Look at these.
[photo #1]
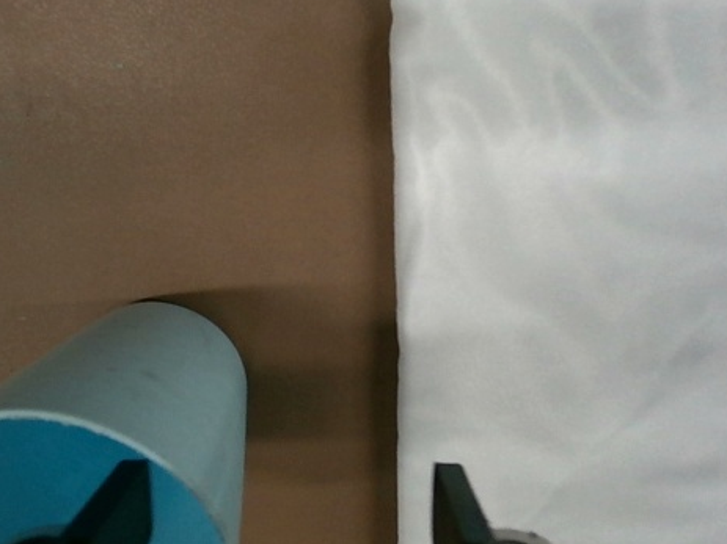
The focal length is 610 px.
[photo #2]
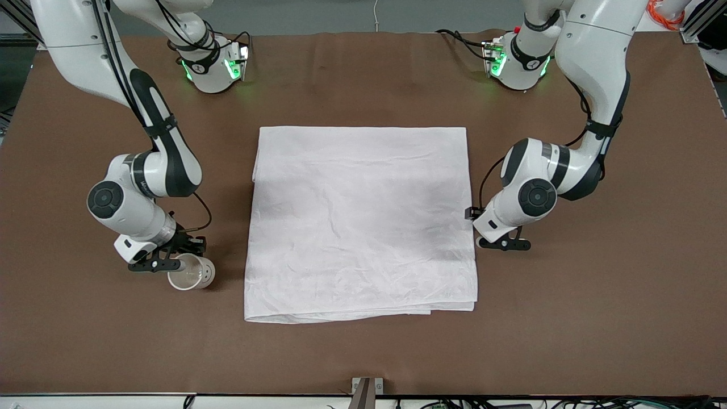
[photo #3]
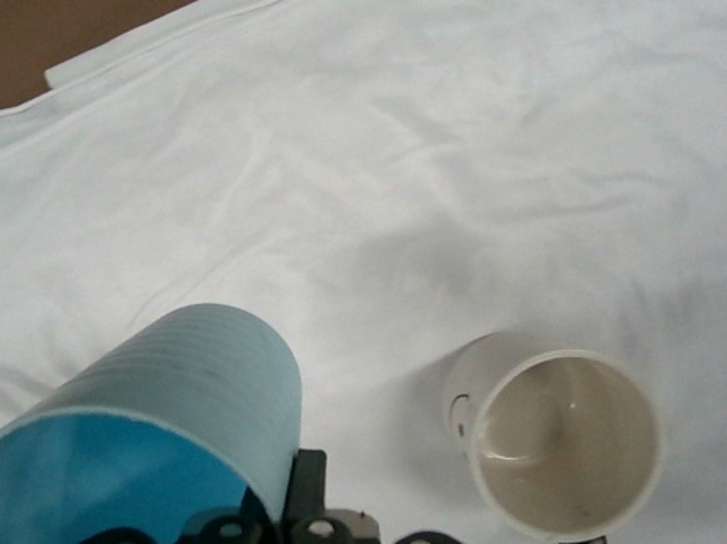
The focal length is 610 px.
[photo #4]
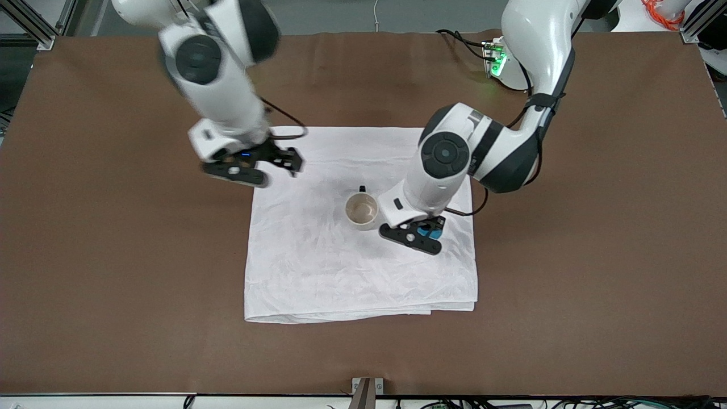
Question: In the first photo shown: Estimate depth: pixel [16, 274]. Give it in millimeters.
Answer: about 188mm

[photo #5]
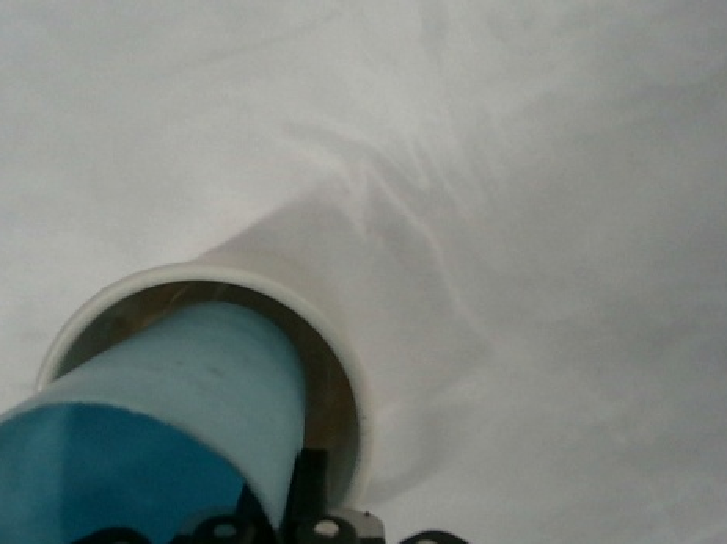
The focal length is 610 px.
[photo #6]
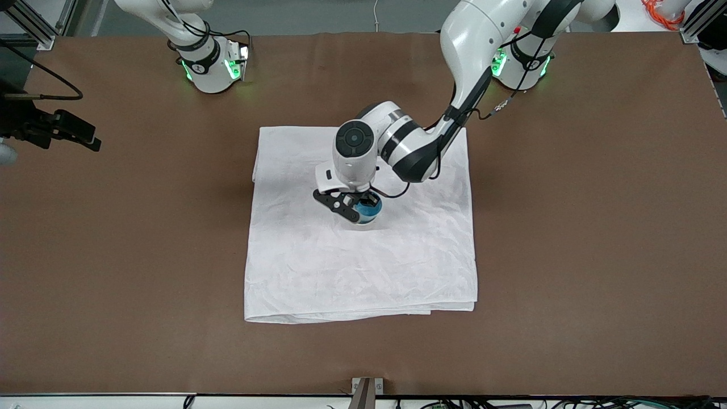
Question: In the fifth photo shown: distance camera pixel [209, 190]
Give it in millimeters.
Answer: about 234mm

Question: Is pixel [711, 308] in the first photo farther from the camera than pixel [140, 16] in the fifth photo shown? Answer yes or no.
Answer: no

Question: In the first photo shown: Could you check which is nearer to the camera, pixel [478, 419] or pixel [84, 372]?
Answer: pixel [84, 372]

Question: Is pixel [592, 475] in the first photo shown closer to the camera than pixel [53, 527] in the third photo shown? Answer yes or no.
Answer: no

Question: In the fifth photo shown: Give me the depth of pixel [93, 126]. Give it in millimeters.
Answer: about 226mm

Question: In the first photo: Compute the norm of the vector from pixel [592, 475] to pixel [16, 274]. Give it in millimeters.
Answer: about 199mm

